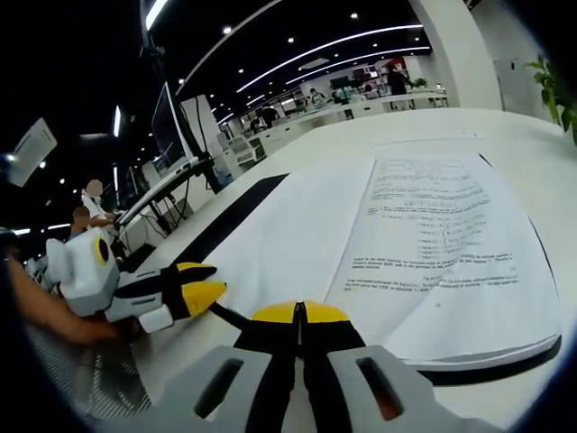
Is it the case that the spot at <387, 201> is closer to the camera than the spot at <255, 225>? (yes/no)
Yes

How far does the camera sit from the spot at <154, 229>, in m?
~1.363 m

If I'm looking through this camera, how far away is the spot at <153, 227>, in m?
~1.356 m

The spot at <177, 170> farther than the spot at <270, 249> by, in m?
~0.194 m

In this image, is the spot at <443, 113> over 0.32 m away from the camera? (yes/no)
Yes

